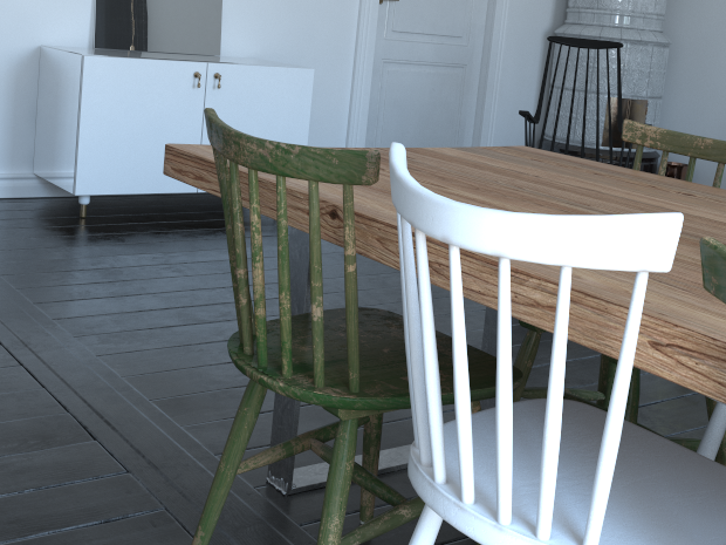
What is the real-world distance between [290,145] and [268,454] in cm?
67

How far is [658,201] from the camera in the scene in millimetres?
1977

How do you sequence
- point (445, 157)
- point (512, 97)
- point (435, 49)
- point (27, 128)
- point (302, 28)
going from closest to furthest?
point (445, 157) → point (27, 128) → point (302, 28) → point (435, 49) → point (512, 97)

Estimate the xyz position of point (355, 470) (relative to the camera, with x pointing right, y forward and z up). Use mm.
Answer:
(-14, 1835, -337)

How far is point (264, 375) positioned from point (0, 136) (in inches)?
140

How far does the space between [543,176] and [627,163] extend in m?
2.97

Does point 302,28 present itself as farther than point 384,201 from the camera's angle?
Yes

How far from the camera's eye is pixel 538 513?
1.21 metres

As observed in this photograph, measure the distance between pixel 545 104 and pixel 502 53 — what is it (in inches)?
22.4

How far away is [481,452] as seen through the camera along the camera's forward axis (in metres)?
1.43

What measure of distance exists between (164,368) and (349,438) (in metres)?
1.35

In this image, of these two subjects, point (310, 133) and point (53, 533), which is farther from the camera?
point (310, 133)

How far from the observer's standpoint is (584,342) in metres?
1.21

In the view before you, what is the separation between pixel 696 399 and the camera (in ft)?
10.2

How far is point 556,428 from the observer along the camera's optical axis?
3.80ft

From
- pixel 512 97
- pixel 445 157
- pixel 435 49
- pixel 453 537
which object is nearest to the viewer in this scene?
pixel 453 537

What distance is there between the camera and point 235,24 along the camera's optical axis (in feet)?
17.5

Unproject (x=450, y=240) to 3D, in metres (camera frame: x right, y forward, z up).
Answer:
(0.10, 1.16, 0.04)

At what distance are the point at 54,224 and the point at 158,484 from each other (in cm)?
246

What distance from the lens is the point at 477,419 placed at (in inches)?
61.0

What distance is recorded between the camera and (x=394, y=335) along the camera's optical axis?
189 cm

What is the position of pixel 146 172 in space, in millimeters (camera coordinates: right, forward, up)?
(-981, 4630, 450)

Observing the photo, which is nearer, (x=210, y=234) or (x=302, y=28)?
(x=210, y=234)
